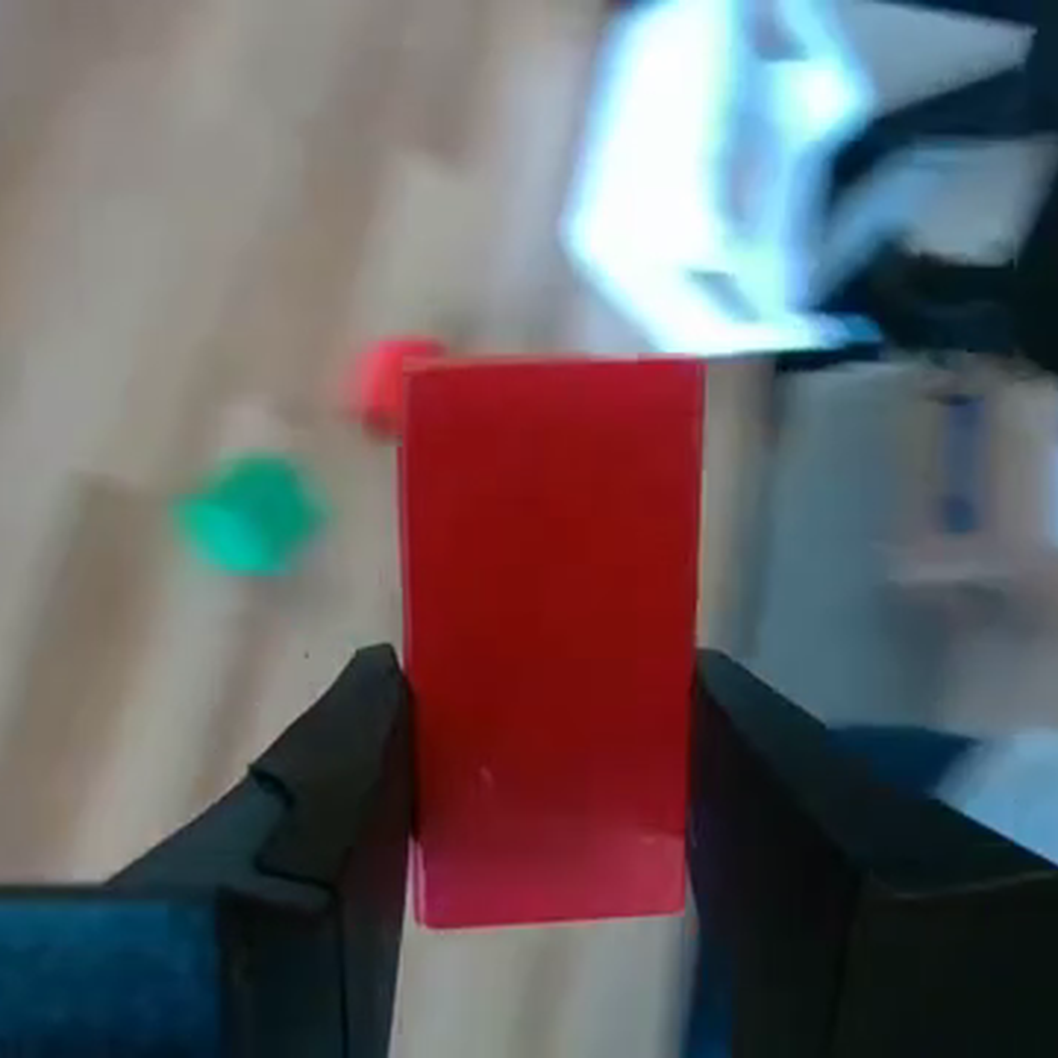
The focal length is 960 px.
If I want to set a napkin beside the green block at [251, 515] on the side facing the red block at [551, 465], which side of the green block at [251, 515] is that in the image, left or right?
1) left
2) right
2
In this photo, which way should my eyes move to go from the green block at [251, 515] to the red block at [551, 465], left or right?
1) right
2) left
1
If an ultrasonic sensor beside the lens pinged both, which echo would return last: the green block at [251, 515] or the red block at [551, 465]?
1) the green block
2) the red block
1
